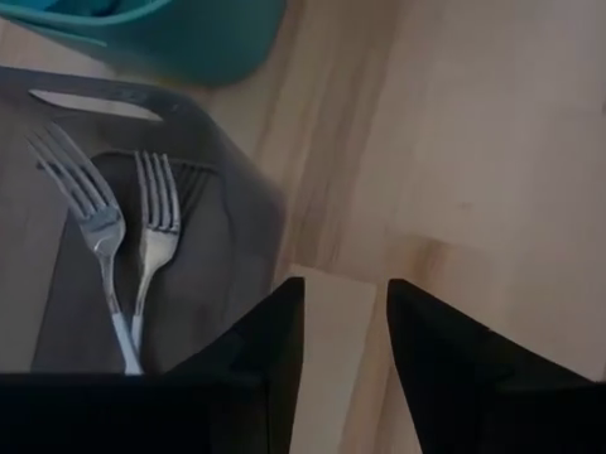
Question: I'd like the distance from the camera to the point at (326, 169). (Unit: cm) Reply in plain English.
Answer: Relative to the camera, the point at (326, 169) sits at a depth of 19.2 cm.

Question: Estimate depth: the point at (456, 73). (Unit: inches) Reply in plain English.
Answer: The z-distance from the camera to the point at (456, 73) is 7.1 in.

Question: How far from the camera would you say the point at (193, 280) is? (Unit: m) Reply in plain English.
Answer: The point at (193, 280) appears at a camera distance of 0.202 m.

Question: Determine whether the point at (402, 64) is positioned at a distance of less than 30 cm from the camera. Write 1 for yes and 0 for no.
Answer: 1

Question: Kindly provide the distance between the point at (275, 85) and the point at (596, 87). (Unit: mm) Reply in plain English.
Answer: Taking depth into account, the point at (275, 85) and the point at (596, 87) are 141 mm apart.

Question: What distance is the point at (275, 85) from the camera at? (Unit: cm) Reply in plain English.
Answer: From the lens, the point at (275, 85) is about 20.2 cm away.

